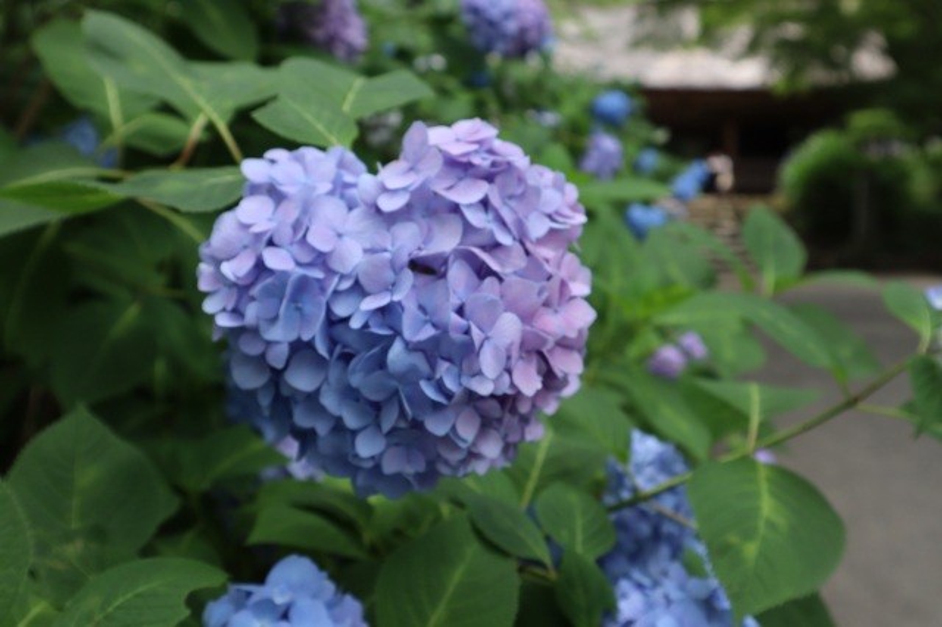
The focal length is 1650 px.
(1) Quick check: width of the hydrangea floret at pixel (401,305)? Answer in a sentence.
Solution: The hydrangea floret at pixel (401,305) measures 15.1 cm across.
(2) Test: the green leaf at pixel (86,501) width greater than 20 cm?
Solution: Nope.
(3) Not the length, the width: how wide is the green stem at pixel (776,436)? Answer in a sentence.
Solution: Side to side, the width of the green stem at pixel (776,436) is about 0.5 cm.
(4) What depth does the camera see the green stem at pixel (776,436) at? Answer in a sentence.
Solution: Looking through the camera, the green stem at pixel (776,436) is about 82.3 cm away.
